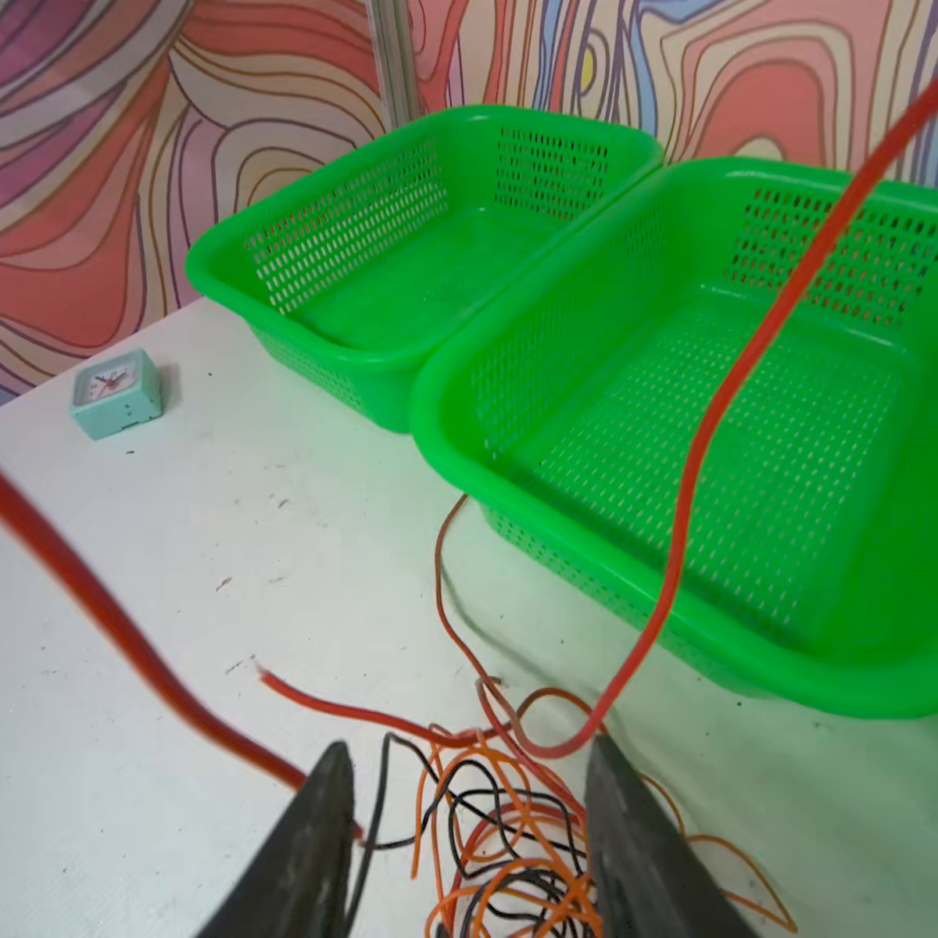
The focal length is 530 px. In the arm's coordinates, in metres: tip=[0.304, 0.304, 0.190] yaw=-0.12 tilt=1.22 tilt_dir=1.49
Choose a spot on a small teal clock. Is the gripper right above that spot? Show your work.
Small teal clock: at (116, 392)
Spot straight below the gripper: (497, 896)
Gap right in the image ≈ -0.290 m
Gap up in the image ≈ 0.307 m
Image right, in the arm's axes = (cos(yaw), sin(yaw)) = (cos(-0.12), sin(-0.12)) = (0.993, -0.120)
Image up, in the arm's axes = (-sin(yaw), cos(yaw)) = (0.120, 0.993)
Move = gap right × image right + gap up × image up = -0.290 × (0.993, -0.120) + 0.307 × (0.120, 0.993) = (-0.251, 0.340) m
Goal = tip + move = (0.304, 0.304) + (-0.251, 0.340) = (0.053, 0.644) m
Distance to move = √((-0.251)² + 0.340²) = 0.423 m
Lined up (within 0.02 m)? 0.423 ≥ 0.02, so no
